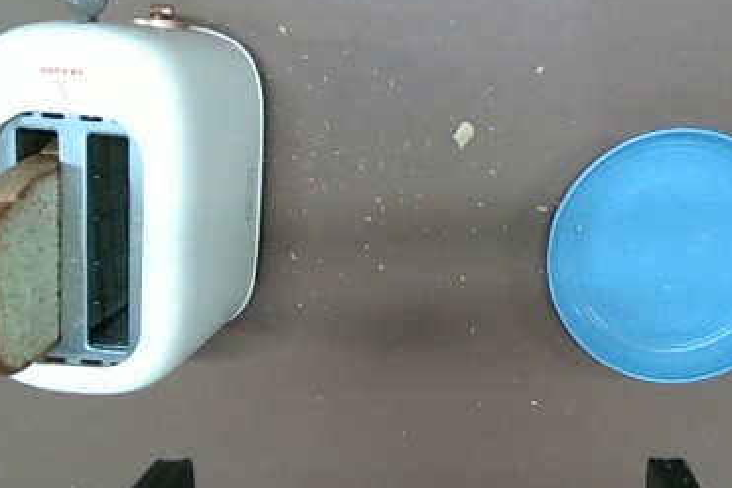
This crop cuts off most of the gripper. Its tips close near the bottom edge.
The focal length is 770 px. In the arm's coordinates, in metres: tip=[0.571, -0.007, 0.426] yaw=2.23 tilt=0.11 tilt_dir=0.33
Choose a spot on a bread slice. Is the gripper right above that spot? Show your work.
Bread slice: pixel (2, 247)
Where the gripper would land: (479, 158)
Gap right in the picture ≈ -0.236 m
Gap up in the picture ≈ -0.008 m
Picture right, in the arm's axes = (cos(yaw), sin(yaw)) = (cos(2.23), sin(2.23)) = (-0.612, 0.790)
Picture up, in the arm's axes = (-sin(yaw), cos(yaw)) = (-0.790, -0.612)
Move = gap right × picture right + gap up × picture up = -0.236 × (-0.612, 0.790) + (-0.008) × (-0.790, -0.612) = (0.151, -0.182) m
Target = tip + move = (0.571, -0.007) + (0.151, -0.182) = (0.722, -0.189) m
Length of the move = √(0.151² + (-0.182)²) = 0.236 m
Lined up (within 0.02 m)? 0.236 ≥ 0.02, so no
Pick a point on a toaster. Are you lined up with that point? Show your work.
Toaster: pixel (146, 103)
Where the gripper would land: (479, 158)
Gap right in the picture ≈ -0.182 m
Gap up in the picture ≈ 0.059 m
Picture right, in the arm's axes = (cos(yaw), sin(yaw)) = (cos(2.23), sin(2.23)) = (-0.612, 0.790)
Picture up, in the arm's axes = (-sin(yaw), cos(yaw)) = (-0.790, -0.612)
Move = gap right × picture right + gap up × picture up = -0.182 × (-0.612, 0.790) + 0.059 × (-0.790, -0.612) = (0.065, -0.180) m
Target = tip + move = (0.571, -0.007) + (0.065, -0.180) = (0.636, -0.187) m
Length of the move = √(0.065² + (-0.180)²) = 0.191 m
Lined up (within 0.02 m)? 0.191 ≥ 0.02, so no
